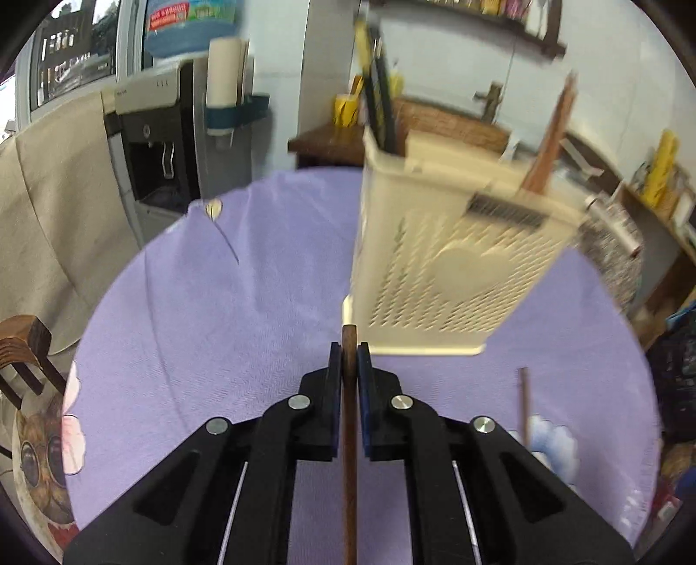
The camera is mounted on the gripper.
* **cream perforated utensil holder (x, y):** x=448, y=278
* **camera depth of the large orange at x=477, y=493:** Not in frame.
